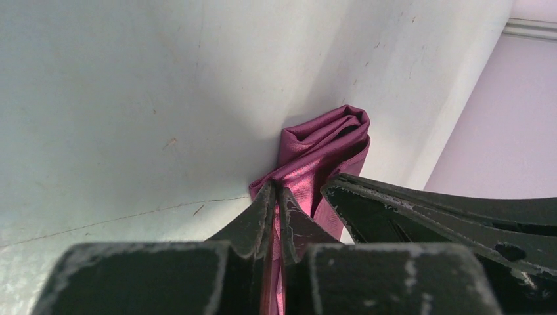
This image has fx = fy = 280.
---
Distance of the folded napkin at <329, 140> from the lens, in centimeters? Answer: 16.1 cm
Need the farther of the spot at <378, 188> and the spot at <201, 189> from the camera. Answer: the spot at <378, 188>
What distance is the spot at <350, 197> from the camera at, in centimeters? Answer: 14.2 cm
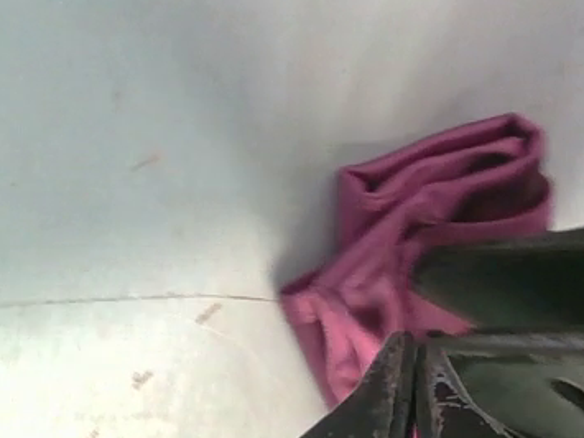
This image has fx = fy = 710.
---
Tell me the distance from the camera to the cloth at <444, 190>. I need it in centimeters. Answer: 17.3 cm
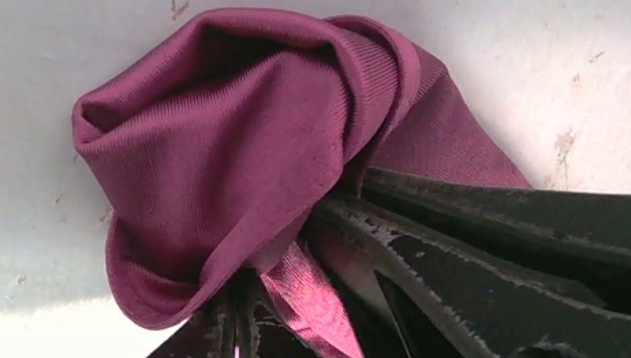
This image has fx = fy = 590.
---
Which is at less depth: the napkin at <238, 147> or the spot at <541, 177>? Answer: the napkin at <238, 147>
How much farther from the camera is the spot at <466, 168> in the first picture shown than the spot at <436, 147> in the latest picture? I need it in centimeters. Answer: 55.9 cm
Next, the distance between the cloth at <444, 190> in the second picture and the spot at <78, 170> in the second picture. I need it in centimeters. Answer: 8.5 cm
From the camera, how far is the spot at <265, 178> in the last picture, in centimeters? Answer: 11.2 cm
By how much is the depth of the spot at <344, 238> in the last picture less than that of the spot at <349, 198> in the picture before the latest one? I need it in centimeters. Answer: 5.4 cm
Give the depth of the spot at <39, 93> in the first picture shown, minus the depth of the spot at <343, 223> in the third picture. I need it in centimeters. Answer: -4.8 cm
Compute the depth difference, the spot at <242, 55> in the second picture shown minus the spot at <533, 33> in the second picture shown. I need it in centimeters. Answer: -5.3 cm
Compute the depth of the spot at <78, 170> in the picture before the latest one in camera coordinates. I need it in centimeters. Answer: 13.3 cm
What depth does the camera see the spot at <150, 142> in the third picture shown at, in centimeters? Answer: 11.0 cm
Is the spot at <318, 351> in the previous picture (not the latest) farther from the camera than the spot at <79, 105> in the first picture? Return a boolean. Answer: true
